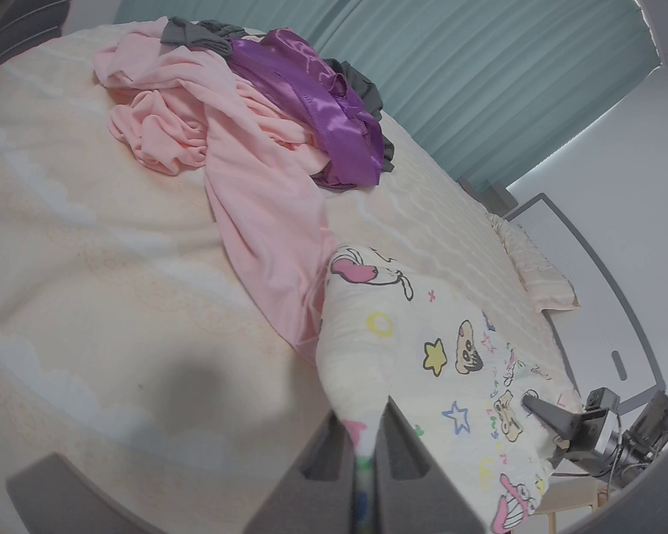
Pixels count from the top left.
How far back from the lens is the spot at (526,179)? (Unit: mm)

About 1332 millimeters.

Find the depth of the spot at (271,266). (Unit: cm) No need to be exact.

About 12 centimeters.

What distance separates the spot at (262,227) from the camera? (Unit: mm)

About 132 millimeters.

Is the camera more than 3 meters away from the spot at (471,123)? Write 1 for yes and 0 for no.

0

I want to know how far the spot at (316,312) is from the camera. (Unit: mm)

About 126 millimeters.

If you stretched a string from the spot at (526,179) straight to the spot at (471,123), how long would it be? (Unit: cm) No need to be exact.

About 68 centimeters.

